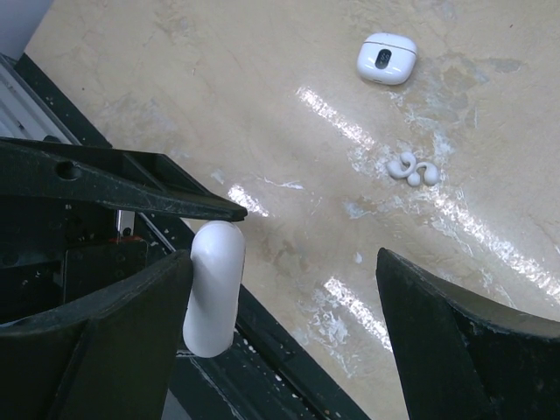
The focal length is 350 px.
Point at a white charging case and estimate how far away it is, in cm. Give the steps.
Position in the image: (388, 54)
Endpoints: (360, 51), (413, 65)
Size in pixels = sqrt((413 - 360)^2 + (65 - 51)^2) = 55 px
Actual size ≈ 5.2 cm
Distance = focal length * actual size / size in pixels = 350 * 5.2 / 55 = 33.1 cm
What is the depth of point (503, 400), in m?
0.064
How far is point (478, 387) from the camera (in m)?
0.069
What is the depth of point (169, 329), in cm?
11.8
